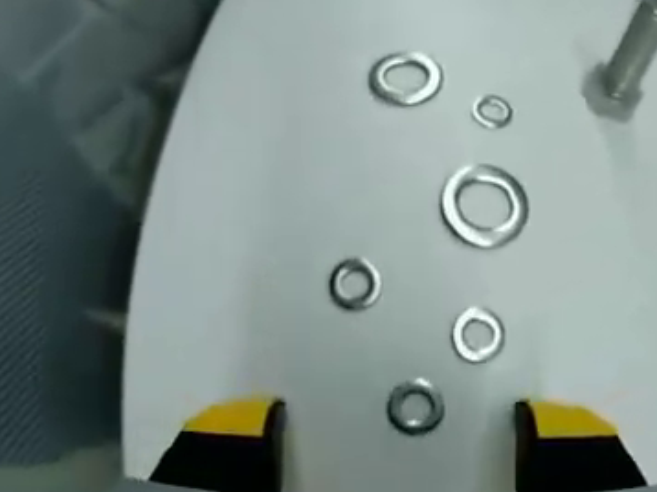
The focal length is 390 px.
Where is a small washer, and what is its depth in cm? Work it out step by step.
Position in the image: (412, 59)
Opposite edges: (369, 78), (441, 78)
Span in pixels = 441 - 369 = 72 px
Actual span: about 3.5 cm
Depth = focal length * actual span / span in pixels = 390 * 3.5 / 72 = 19.0 cm
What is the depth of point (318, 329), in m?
0.14
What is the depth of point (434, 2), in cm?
20.3
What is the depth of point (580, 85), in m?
0.17
